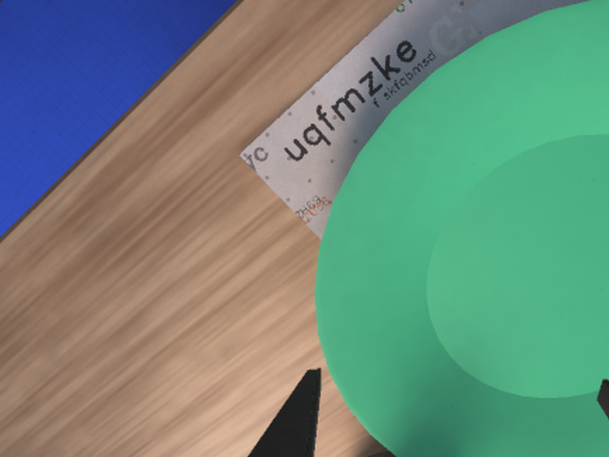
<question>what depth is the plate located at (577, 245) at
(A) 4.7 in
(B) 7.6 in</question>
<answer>B</answer>
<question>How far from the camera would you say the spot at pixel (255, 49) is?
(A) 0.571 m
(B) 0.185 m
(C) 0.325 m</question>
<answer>B</answer>
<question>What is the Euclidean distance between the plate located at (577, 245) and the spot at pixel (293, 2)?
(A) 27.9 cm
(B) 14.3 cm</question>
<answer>B</answer>
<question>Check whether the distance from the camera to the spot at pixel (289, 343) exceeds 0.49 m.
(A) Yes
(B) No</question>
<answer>B</answer>
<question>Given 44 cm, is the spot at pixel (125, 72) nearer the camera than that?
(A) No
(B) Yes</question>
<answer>A</answer>
